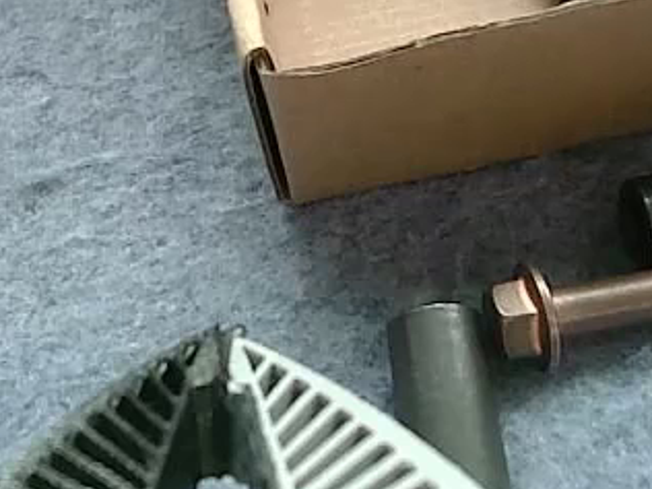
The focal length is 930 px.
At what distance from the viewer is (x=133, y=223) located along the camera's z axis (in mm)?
205

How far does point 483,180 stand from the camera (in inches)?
7.86

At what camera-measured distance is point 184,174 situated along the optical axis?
21.0cm

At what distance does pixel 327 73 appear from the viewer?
159 mm

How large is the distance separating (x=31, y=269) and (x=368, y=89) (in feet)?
0.289

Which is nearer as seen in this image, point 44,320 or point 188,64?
point 44,320

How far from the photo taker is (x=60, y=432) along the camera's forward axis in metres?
0.105

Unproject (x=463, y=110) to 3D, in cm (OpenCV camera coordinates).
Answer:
(2.6, -2.6, 17.9)

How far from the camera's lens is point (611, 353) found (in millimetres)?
180

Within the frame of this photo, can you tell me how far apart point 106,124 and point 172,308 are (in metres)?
0.052

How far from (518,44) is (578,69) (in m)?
0.017

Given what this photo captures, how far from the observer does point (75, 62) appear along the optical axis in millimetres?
228

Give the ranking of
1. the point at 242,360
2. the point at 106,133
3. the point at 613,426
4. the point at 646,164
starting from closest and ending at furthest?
the point at 242,360, the point at 613,426, the point at 646,164, the point at 106,133

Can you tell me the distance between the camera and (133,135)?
0.216 m

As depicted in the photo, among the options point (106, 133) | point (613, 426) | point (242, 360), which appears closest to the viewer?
point (242, 360)

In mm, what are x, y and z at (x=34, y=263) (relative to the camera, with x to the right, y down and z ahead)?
(-65, 4, 204)

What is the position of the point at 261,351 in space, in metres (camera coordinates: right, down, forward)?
(-0.009, 0.014, 0.125)

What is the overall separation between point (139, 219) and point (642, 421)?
11.1 cm

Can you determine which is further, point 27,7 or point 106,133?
point 27,7

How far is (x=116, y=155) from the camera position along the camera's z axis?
0.214 meters

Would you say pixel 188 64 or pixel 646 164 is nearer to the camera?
pixel 646 164

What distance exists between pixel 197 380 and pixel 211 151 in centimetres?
10.0
